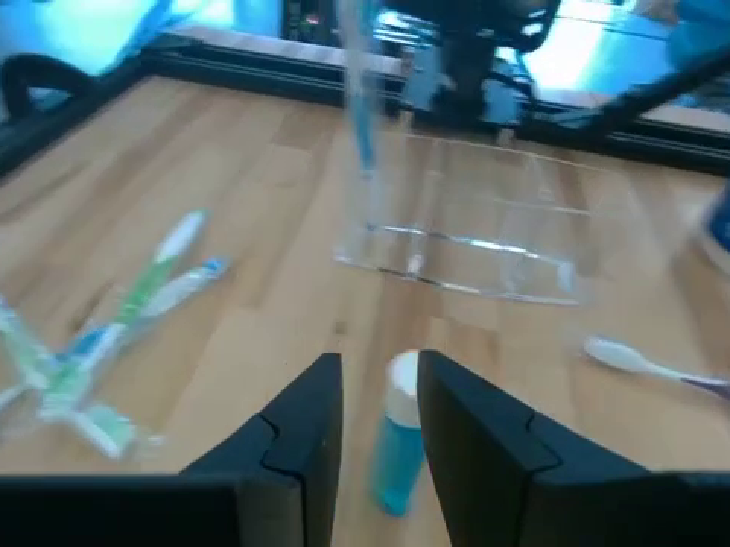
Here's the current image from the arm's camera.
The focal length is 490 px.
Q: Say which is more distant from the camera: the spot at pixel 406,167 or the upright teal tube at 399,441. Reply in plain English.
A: Farther: the spot at pixel 406,167
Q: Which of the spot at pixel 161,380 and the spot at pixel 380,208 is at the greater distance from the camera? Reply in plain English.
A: The spot at pixel 380,208 sits farther back.
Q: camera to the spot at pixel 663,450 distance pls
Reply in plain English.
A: It's about 278 mm away.
